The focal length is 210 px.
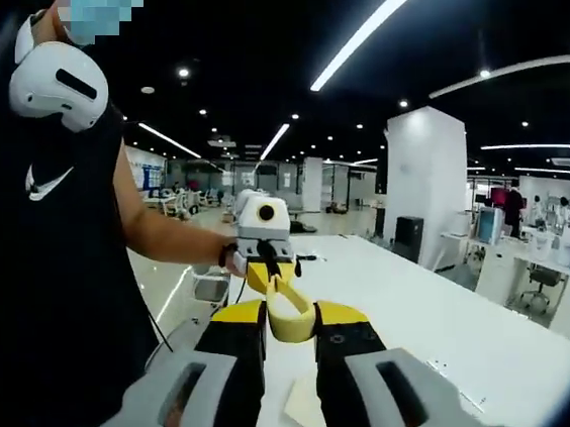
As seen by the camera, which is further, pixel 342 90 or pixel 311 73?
pixel 342 90

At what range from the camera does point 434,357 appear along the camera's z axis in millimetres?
423

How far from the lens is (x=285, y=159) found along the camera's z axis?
5707 mm

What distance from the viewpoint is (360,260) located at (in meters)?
1.368

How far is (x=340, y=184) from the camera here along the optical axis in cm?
548.7

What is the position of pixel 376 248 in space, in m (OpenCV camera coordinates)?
(0.750, 0.295, 1.632)

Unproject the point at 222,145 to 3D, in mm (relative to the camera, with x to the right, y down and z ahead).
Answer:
(-1692, -1825, 5424)

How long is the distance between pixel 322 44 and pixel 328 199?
13.770 ft

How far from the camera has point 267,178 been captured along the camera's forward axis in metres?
5.735

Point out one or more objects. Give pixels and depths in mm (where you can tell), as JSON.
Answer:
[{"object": "bare forearm", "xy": [168, 240], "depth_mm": 386}, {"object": "white table", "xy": [405, 314], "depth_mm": 697}, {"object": "container", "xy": [304, 408]}]

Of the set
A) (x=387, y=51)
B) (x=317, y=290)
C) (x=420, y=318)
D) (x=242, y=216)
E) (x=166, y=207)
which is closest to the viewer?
(x=242, y=216)

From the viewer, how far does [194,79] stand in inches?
99.02

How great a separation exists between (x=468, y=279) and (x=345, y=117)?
3.457 m

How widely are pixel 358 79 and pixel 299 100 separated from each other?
1.140 m

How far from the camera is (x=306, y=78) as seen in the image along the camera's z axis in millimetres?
2532

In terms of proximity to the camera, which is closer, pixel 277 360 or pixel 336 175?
pixel 277 360

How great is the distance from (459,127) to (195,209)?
6749mm

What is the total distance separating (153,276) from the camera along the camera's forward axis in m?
2.538
